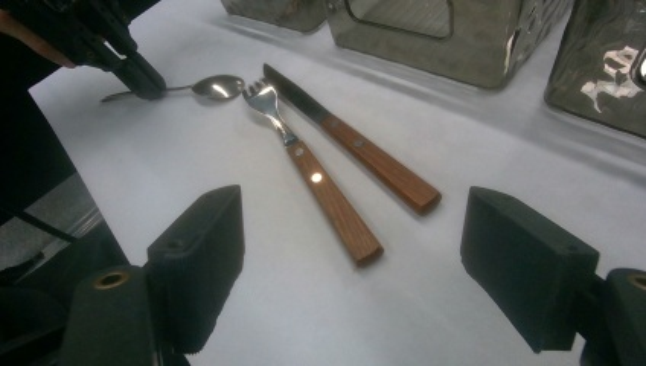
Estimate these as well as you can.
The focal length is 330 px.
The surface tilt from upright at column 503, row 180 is 90°.
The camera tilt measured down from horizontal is 52°.
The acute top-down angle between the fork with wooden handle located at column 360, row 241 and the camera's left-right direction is 61°.
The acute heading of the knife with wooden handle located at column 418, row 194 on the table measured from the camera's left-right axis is 55°.
